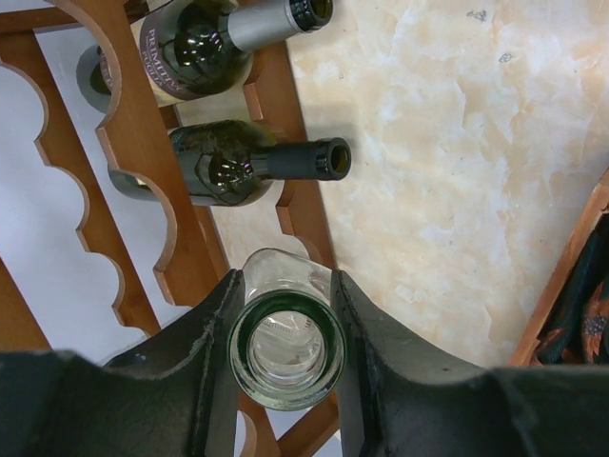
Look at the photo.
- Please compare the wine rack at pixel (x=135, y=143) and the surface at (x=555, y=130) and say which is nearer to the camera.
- the surface at (x=555, y=130)
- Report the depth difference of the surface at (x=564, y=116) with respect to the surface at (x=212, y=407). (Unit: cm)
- 11.9 centimetres
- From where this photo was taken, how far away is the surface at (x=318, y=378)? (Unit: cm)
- 10.7 centimetres
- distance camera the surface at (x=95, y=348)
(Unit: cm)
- 63.2 centimetres
